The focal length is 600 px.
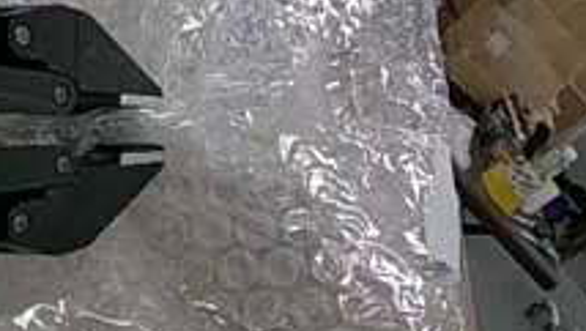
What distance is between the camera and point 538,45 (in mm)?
1603

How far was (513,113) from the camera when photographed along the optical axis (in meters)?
1.560

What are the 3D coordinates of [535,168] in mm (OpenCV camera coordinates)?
(601, 9, 1407)

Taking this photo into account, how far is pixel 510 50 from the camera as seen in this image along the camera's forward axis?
5.268ft

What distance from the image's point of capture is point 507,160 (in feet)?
4.522

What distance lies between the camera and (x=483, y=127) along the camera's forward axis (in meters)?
1.539

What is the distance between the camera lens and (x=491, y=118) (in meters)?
1.565

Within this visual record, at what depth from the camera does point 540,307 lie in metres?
3.215

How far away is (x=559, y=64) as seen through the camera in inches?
64.40

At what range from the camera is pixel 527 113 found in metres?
1.595
